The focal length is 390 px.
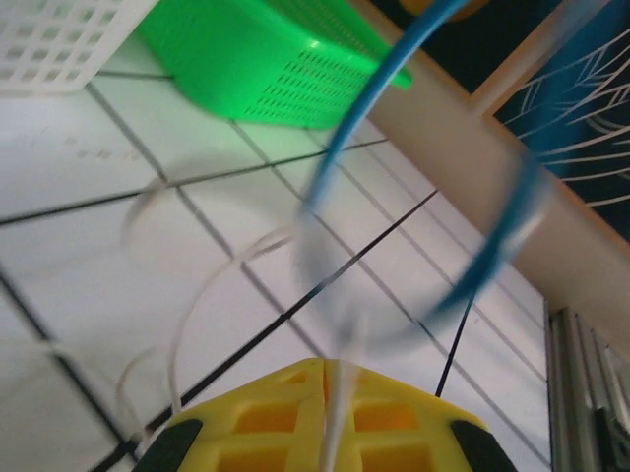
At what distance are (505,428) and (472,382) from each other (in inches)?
1.38

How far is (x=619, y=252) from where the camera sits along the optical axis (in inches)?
20.35

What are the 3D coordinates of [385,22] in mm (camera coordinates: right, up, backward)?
(109, 325, -581)

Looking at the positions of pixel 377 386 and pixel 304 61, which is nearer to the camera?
pixel 377 386

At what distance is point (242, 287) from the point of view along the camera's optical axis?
20.8cm

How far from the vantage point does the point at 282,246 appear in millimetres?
251

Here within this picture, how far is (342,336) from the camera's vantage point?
0.753 ft

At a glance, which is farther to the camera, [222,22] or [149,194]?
[222,22]

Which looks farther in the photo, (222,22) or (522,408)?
(522,408)

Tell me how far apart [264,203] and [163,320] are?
12.2 cm

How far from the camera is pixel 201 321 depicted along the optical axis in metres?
0.18

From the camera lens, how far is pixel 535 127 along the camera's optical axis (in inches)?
20.68

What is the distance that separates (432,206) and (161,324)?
1.265 feet

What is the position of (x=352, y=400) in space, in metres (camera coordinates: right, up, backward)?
(0.007, -0.030, -0.071)

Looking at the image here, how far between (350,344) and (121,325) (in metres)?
0.13

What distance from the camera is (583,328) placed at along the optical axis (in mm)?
528

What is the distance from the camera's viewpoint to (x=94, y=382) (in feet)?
0.45
